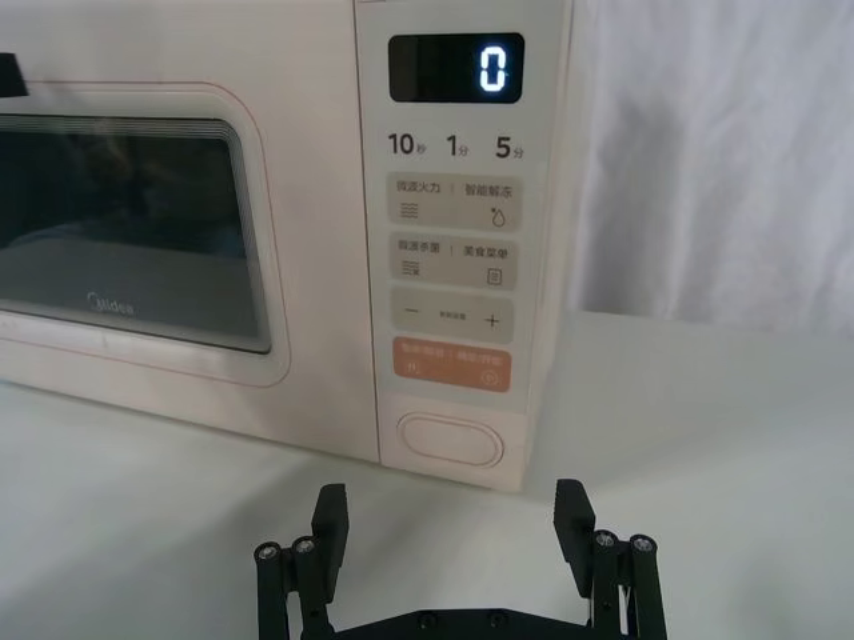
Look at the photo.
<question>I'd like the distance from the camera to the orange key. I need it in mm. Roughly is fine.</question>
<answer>253</answer>
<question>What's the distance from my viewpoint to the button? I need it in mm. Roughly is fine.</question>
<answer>275</answer>
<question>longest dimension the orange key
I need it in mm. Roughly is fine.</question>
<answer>57</answer>
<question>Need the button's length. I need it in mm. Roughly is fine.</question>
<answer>58</answer>
